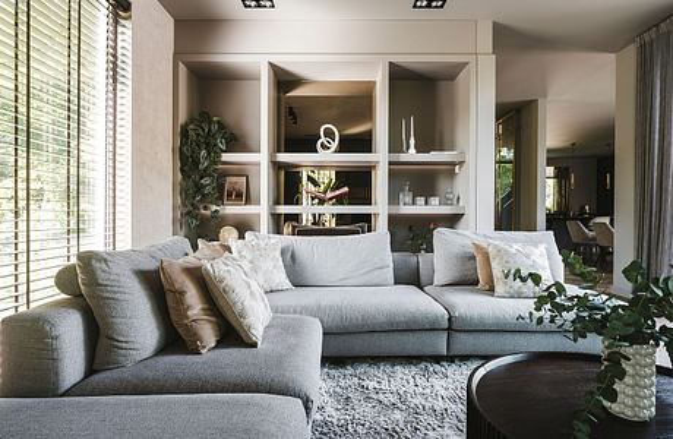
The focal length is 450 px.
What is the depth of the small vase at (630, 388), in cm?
123.1
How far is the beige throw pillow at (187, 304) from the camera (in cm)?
173.8
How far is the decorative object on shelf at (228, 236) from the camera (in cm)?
471.5
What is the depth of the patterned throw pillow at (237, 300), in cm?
181.4
